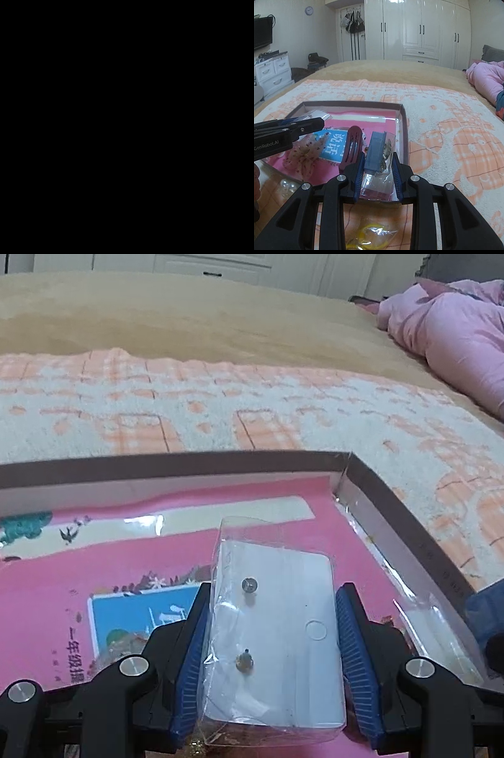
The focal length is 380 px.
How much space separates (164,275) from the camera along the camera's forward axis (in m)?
1.209

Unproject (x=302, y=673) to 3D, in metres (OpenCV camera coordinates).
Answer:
(0.014, 0.047, 0.100)

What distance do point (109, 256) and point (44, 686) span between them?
2.551 metres

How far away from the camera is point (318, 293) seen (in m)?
2.471

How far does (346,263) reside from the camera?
2350mm

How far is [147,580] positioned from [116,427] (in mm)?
170

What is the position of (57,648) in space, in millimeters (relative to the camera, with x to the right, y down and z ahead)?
(-95, 69, 159)

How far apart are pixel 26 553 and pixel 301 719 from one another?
18.3 centimetres

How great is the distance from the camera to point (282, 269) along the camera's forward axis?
7.503 feet

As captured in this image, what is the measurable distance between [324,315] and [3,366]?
1016mm

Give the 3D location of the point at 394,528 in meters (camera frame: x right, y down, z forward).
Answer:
(0.101, 0.016, 0.258)

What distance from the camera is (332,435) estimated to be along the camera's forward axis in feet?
1.243

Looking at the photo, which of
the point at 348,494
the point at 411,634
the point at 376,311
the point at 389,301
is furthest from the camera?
the point at 376,311

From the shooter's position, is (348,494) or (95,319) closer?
(348,494)

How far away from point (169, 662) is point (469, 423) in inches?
25.27

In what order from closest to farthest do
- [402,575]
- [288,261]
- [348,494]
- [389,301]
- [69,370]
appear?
[402,575] < [348,494] < [69,370] < [389,301] < [288,261]

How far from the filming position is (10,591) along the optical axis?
0.175 meters

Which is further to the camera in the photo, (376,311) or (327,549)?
(376,311)

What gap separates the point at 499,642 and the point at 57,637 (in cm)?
20.2

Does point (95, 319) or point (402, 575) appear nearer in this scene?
point (402, 575)

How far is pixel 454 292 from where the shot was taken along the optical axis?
764mm

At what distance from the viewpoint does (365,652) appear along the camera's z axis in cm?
8.5

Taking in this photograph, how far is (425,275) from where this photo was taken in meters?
1.676
